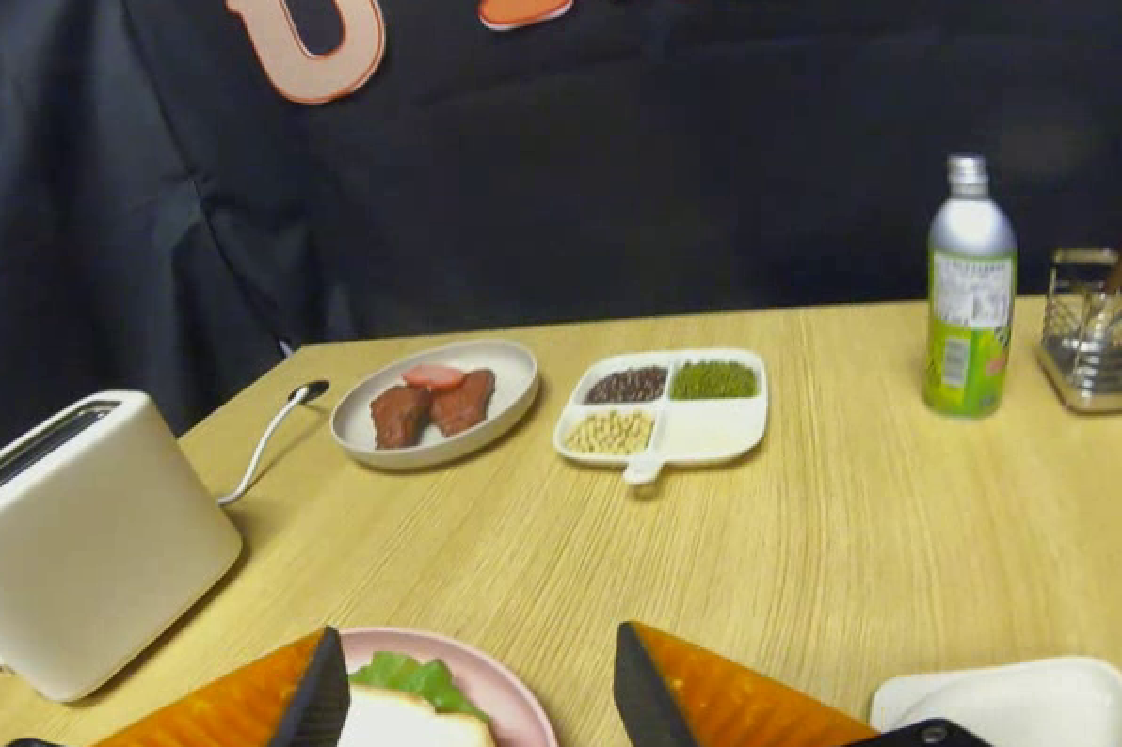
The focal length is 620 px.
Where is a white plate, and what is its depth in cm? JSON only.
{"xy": [505, 358], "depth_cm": 61.4}
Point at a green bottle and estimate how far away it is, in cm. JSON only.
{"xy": [974, 251], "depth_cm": 28.9}
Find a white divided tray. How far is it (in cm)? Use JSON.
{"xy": [706, 429], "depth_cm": 40.8}
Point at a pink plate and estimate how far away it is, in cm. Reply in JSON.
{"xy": [522, 721], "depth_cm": 22.7}
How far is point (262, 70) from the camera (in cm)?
85.6
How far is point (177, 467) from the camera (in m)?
0.397
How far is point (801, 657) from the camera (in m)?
0.232
